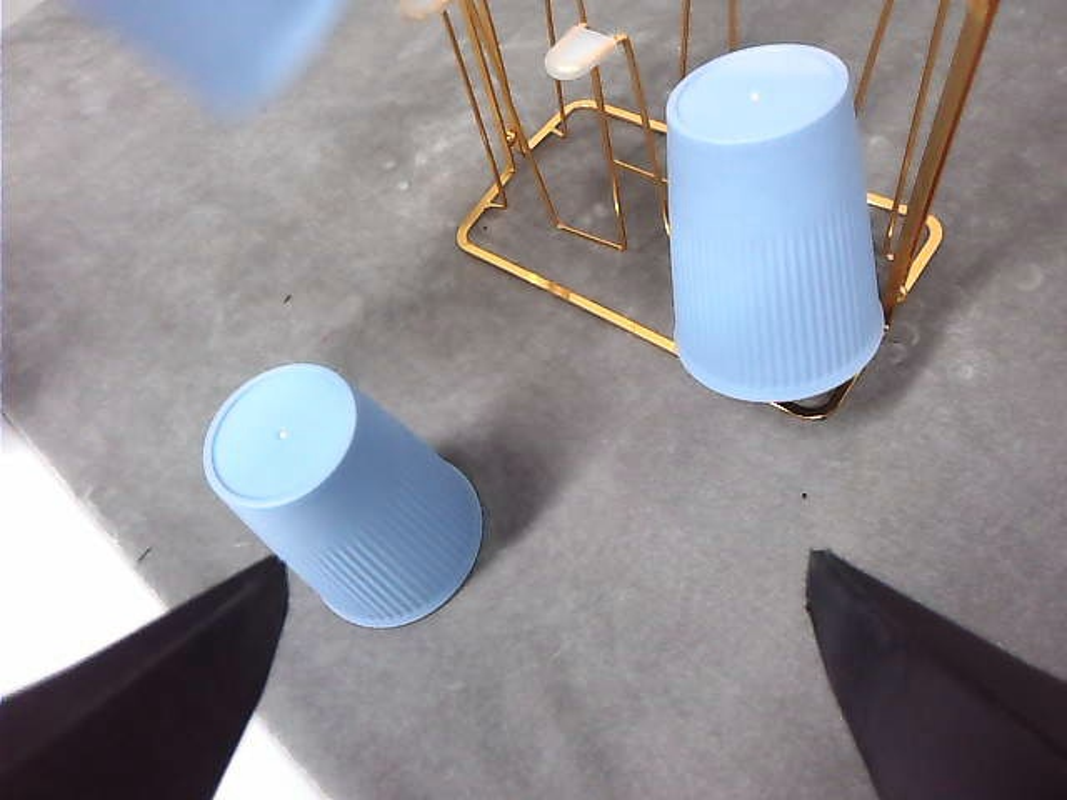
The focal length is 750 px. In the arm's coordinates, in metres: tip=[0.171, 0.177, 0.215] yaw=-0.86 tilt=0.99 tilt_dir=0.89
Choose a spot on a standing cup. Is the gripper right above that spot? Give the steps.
Standing cup: pixel (342, 495)
Spot straight below the gripper: (681, 764)
Gap right in the image ≈ -0.096 m
Gap up in the image ≈ 0.071 m
Image right, in the arm's axes = (cos(yaw), sin(yaw)) = (cos(-0.86), sin(-0.86)) = (0.652, -0.758)
Image up, in the arm's axes = (-sin(yaw), cos(yaw)) = (0.758, 0.652)
Move = gap right × image right + gap up × image up = -0.096 × (0.652, -0.758) + 0.071 × (0.758, 0.652) = (-0.009, 0.119) m
Goal = tip + move = (0.171, 0.177) + (-0.009, 0.119) = (0.162, 0.296) m
Length of the move = √((-0.009)² + 0.119²) = 0.119 m
Lined up (within 0.02 m)? 0.119 ≥ 0.02, so no
